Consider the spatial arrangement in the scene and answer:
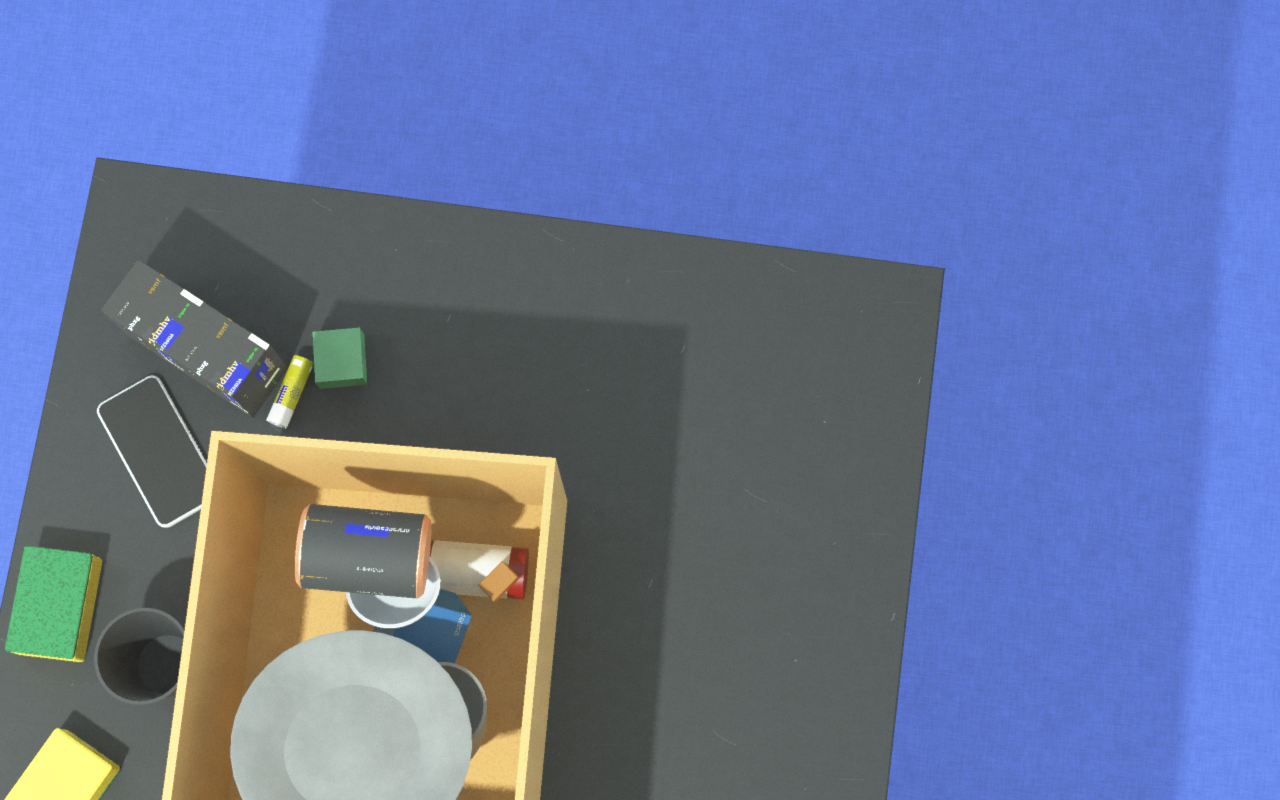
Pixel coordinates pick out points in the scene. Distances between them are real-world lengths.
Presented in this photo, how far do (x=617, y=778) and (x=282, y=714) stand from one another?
338 mm

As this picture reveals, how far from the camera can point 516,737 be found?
1808 millimetres

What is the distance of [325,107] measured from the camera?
9.309 feet

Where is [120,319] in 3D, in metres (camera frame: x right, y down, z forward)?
(-0.492, -0.076, 1.805)

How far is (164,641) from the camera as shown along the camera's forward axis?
1.830 m

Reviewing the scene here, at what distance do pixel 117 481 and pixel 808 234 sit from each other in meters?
1.235

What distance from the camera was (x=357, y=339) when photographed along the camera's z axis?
1.869 meters

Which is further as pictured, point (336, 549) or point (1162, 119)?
point (1162, 119)

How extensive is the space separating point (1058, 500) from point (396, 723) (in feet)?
4.336

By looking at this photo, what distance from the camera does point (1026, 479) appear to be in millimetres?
2705

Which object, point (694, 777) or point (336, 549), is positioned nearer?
point (336, 549)

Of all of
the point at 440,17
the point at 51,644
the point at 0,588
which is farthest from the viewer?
the point at 440,17

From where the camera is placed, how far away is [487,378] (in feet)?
6.194

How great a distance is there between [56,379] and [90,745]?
36.3cm

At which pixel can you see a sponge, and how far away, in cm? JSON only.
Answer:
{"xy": [53, 604], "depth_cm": 180.3}

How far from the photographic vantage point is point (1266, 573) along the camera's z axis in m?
2.672

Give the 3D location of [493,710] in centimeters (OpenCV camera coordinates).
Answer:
(-13.9, 29.6, 181.3)

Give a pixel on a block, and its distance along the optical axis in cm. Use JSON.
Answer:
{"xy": [499, 581], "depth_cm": 177.6}

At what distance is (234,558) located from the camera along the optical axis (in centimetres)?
174.5
